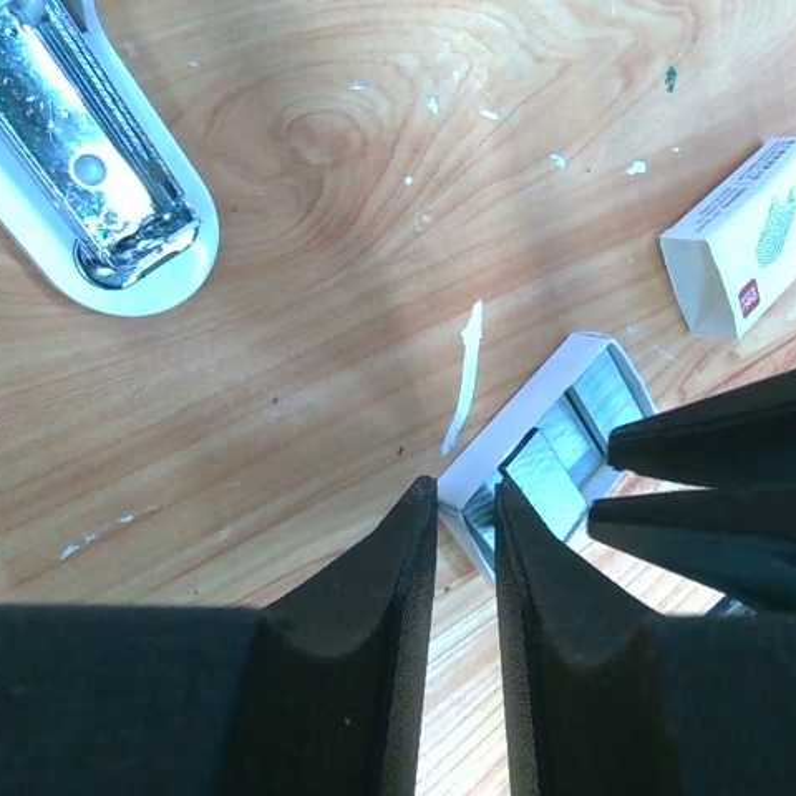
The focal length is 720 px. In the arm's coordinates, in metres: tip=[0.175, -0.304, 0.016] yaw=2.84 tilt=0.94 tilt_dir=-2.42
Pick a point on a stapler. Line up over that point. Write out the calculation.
Stapler: at (10, 82)
Going straight down, the gripper lands at: (458, 493)
Offset right in the picture ≈ -0.078 m
Offset up in the picture ≈ 0.066 m
Picture right, in the arm's axes = (cos(yaw), sin(yaw)) = (cos(2.84), sin(2.84)) = (-0.955, 0.297)
Picture up, in the arm's axes = (-sin(yaw), cos(yaw)) = (-0.297, -0.955)
Move = offset right · picture right + offset up · picture up = -0.078 · (-0.955, 0.297) + 0.066 · (-0.297, -0.955) = (0.055, -0.086) m
New position = tip + move = (0.175, -0.304) + (0.055, -0.086) = (0.230, -0.390) m
Distance to move = √(0.055² + (-0.086)²) = 0.102 m
Lined up before moving (within 0.02 m)? 0.102 ≥ 0.02, so no
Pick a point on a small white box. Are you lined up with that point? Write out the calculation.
Small white box: at (748, 239)
Going straight down, the gripper lands at: (458, 493)
Offset right in the picture ≈ 0.081 m
Offset up in the picture ≈ 0.059 m
Picture right, in the arm's axes = (cos(yaw), sin(yaw)) = (cos(2.84), sin(2.84)) = (-0.955, 0.297)
Picture up, in the arm's axes = (-sin(yaw), cos(yaw)) = (-0.297, -0.955)
Move = offset right · picture right + offset up · picture up = 0.081 · (-0.955, 0.297) + 0.059 · (-0.297, -0.955) = (-0.095, -0.032) m
New position = tip + move = (0.175, -0.304) + (-0.095, -0.032) = (0.080, -0.336) m
Distance to move = √((-0.095)² + (-0.032)²) = 0.100 m
Lined up (within 0.02 m)? 0.100 ≥ 0.02, so no
